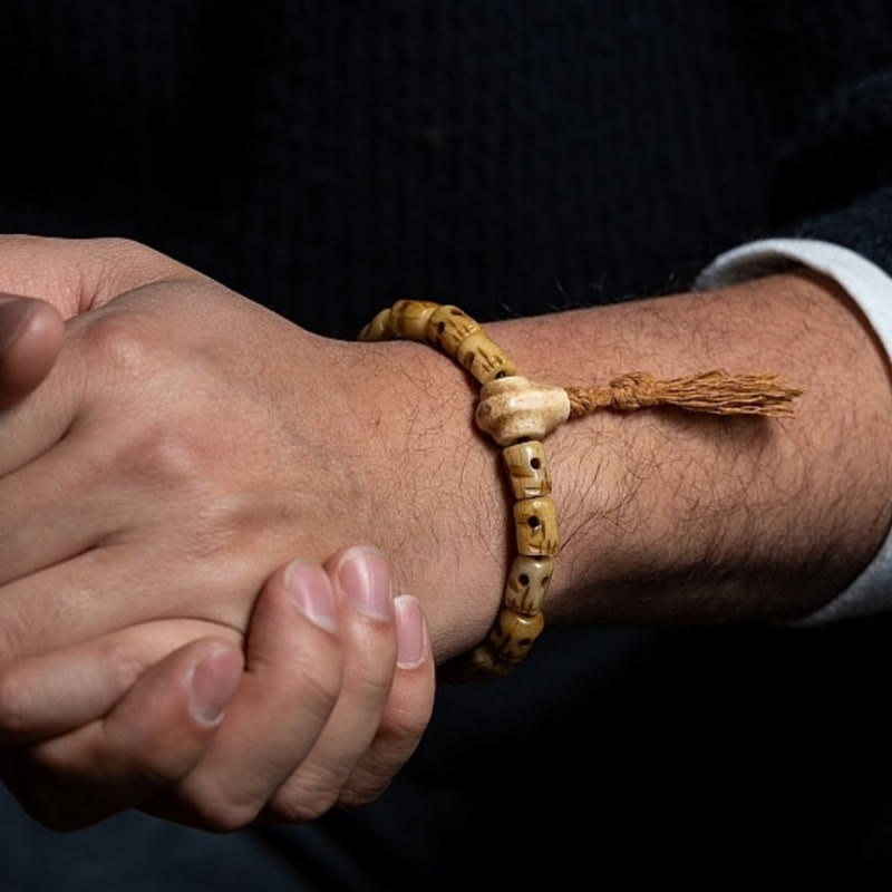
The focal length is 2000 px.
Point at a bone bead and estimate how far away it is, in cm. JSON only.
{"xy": [521, 409], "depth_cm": 38.6}
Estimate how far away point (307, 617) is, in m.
0.353
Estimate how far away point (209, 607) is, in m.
0.357
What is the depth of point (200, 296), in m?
0.378
